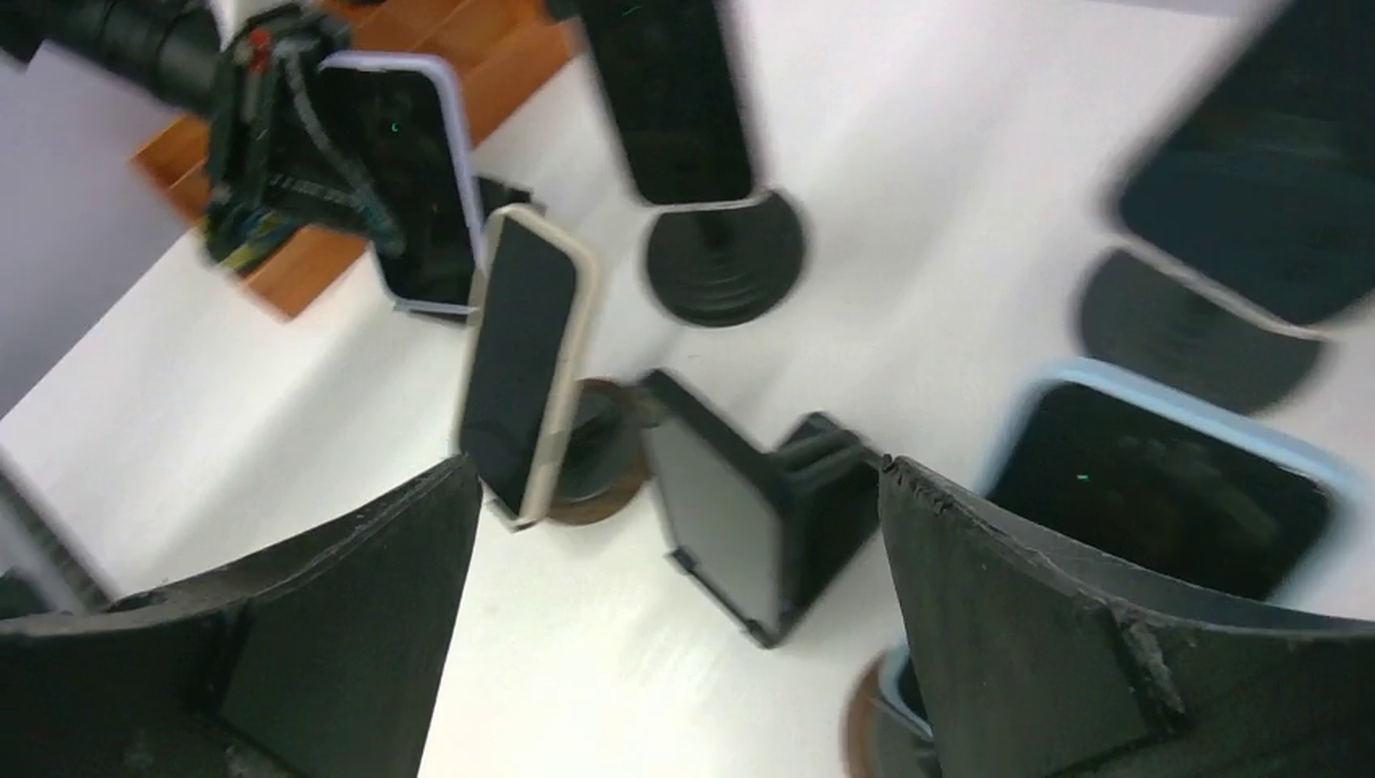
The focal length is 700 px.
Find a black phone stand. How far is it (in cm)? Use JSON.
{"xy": [723, 252], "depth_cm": 44.6}
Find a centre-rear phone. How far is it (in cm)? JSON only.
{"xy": [660, 41], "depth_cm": 28.7}
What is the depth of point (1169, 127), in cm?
18.0
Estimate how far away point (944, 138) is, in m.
0.461
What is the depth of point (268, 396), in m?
0.514
